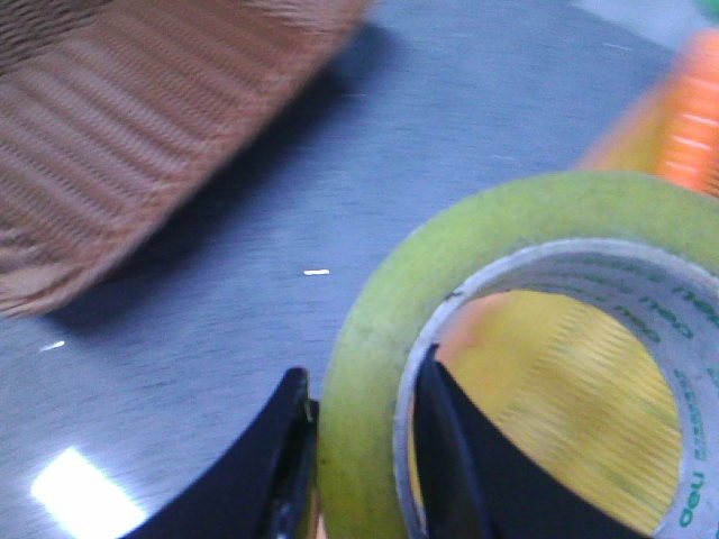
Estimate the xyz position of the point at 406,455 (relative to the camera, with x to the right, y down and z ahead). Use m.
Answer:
(0.009, 0.036, 0.102)

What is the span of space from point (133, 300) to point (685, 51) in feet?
1.594

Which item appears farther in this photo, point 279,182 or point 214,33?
point 214,33

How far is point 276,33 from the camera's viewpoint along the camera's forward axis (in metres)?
0.445

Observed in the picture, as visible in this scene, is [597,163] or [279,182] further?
[279,182]

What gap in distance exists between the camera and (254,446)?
0.083m

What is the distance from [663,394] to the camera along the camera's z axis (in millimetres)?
331

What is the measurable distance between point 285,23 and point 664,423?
39.1 cm

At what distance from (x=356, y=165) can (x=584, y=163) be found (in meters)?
0.171

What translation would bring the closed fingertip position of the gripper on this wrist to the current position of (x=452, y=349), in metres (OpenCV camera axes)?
(0.046, 0.015, 0.164)

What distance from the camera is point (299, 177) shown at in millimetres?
398

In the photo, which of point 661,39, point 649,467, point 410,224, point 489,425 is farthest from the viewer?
point 661,39

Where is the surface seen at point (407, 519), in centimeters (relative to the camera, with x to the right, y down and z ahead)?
(0.9, 4.6, 9.8)

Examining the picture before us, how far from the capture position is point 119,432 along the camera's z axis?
1.016 ft

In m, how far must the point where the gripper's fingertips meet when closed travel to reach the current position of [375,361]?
0.017

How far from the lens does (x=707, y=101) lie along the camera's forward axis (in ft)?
1.034

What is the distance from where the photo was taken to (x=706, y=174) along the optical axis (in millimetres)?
331

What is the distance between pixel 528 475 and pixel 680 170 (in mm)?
319

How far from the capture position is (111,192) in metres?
0.369

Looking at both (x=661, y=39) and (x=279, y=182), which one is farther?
(x=661, y=39)

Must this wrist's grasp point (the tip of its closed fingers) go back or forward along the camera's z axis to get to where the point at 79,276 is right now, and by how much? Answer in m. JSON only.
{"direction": "forward", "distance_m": 0.164}

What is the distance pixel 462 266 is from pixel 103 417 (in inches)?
10.81

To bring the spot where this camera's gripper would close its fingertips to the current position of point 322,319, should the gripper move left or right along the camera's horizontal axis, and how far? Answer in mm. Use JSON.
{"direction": "left", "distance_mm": 24}

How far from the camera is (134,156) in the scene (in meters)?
0.383

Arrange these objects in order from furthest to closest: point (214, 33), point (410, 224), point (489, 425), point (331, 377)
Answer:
point (214, 33) > point (410, 224) > point (331, 377) > point (489, 425)

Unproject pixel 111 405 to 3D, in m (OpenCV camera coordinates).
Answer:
(-0.139, 0.085, 0.316)

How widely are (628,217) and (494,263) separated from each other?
0.030 m
